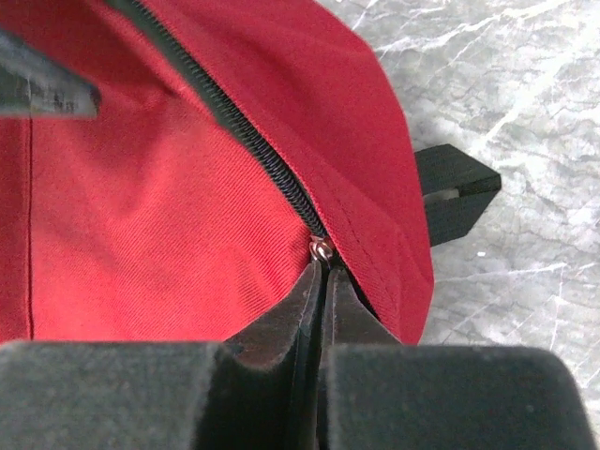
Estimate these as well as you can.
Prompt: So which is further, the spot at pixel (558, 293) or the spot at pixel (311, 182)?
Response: The spot at pixel (558, 293)

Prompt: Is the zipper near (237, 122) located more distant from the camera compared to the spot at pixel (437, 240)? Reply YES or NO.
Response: NO

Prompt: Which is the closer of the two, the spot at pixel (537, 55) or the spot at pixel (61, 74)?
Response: The spot at pixel (61, 74)

